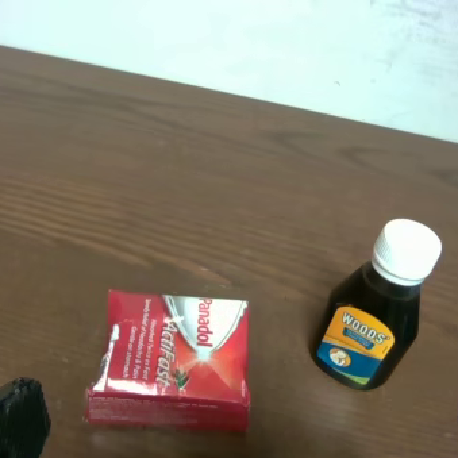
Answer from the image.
Query: If the goal is to get the white cap at (407, 250) nearer the photo's vertical midline, should I tap its right or left side?
A) right
B) left
Result: A) right
Query: Holding the white cap at (407, 250) still, which way must the gripper be shifted, right or left as the camera sees it, to end up at the white cap at (407, 250)?
A) right
B) left
Result: A) right
